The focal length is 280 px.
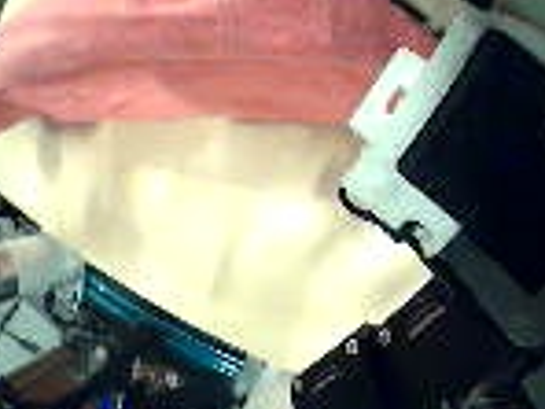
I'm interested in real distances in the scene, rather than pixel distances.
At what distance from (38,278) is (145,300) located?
184 mm

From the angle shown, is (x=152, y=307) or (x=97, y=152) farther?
(x=152, y=307)

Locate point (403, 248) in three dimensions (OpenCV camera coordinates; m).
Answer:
(0.126, 0.043, 0.254)

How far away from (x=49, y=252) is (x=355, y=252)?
46.9cm

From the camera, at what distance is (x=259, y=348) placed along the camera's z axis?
12.09 inches

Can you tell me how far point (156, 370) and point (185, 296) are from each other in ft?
0.759

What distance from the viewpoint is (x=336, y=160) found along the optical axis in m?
0.262

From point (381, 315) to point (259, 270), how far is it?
5.34 inches

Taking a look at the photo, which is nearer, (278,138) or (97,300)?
(278,138)

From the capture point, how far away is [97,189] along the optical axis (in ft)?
1.133

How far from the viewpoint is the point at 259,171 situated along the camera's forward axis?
0.929ft

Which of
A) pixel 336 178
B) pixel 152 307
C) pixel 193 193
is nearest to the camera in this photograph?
pixel 336 178

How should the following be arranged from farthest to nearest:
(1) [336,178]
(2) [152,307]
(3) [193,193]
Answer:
(2) [152,307], (3) [193,193], (1) [336,178]

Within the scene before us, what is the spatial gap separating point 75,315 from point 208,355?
0.299 metres

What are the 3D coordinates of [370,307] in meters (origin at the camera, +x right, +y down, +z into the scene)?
(0.100, 0.106, 0.269)

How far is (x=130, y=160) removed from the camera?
0.324m

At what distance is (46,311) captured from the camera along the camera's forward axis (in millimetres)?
449

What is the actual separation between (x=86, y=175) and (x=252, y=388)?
0.389 meters

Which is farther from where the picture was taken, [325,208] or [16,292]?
[16,292]

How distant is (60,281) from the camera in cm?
40.5

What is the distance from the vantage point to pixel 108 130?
32.9 cm

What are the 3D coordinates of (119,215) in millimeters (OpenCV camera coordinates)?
(-202, 16, 339)

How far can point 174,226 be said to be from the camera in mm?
317
